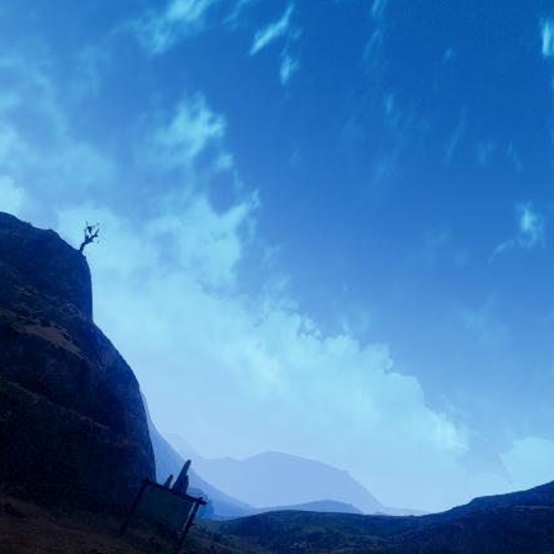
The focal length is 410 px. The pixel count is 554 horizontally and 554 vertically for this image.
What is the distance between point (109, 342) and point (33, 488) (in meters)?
25.6

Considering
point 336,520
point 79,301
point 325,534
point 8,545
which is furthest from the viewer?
point 336,520

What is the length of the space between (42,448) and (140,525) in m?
6.75

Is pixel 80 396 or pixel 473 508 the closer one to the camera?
pixel 80 396

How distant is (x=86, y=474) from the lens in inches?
770

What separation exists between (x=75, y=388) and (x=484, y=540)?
98.5 feet

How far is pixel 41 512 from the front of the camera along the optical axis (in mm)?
13581

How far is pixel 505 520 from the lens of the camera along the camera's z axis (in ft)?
91.4

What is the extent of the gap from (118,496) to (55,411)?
233 inches

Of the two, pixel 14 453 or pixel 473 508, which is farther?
pixel 473 508

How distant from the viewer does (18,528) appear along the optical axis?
416 inches

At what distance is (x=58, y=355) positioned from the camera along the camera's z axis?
2354cm

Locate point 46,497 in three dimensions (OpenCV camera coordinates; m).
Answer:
(-8.82, 8.66, 15.93)

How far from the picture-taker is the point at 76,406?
22237 mm

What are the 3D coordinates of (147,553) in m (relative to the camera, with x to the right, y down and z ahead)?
(-4.53, 9.91, 14.01)

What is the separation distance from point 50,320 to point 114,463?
1334 centimetres

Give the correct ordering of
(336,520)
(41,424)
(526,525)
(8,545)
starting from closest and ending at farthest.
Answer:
(8,545), (41,424), (526,525), (336,520)

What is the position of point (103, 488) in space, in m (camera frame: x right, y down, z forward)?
(-8.60, 10.78, 20.40)

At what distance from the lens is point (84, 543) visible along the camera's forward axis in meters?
11.6

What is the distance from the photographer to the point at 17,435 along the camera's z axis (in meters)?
16.8

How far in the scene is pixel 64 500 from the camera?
1689 cm

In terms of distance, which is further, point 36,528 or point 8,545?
point 36,528

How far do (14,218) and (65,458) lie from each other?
3670 cm
